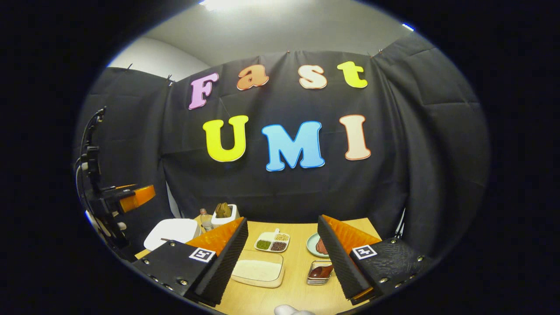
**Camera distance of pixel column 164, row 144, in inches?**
Roughly 33.0 in.

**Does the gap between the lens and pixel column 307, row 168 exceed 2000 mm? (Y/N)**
N.

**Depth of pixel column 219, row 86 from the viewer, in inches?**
Roughly 33.0 in.

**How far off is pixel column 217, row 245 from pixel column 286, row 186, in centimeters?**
Roughly 75.3 cm.

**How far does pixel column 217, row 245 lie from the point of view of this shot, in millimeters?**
Roughly 79 mm.

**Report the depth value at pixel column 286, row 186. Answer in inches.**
Roughly 32.3 in.

